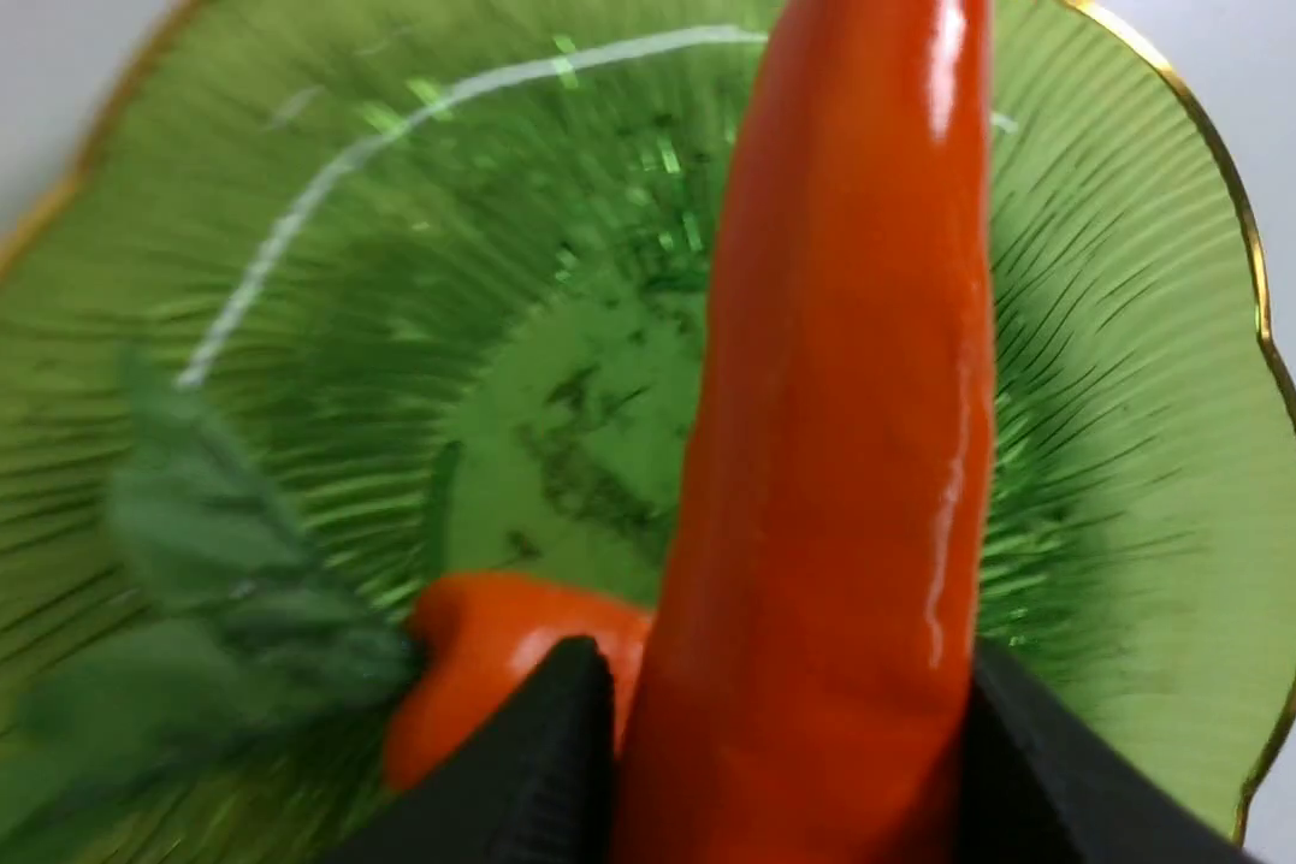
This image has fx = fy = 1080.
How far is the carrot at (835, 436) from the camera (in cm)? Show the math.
Actual span ≈ 2.8 cm
Endpoints: (697, 422), (991, 453)
Apparent span = √((991 − 697)² + (453 − 422)²) = 296 px
Depth = focal length × actual span / apparent span = 1080 × 2.8 / 296 = 10.2 cm
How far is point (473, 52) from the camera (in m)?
0.20
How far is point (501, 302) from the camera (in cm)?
21.8
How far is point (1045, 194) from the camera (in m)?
0.24
